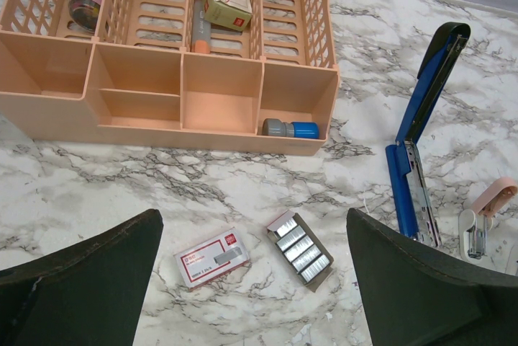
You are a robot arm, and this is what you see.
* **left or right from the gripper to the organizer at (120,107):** left
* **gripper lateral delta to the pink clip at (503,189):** right 0.284 meters
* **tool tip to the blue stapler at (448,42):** 0.304 meters
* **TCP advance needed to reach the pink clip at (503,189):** 0.137 meters
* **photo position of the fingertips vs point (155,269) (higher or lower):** higher
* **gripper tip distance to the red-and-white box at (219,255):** 0.182 meters
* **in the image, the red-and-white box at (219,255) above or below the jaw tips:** below
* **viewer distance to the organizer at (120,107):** 0.331 meters
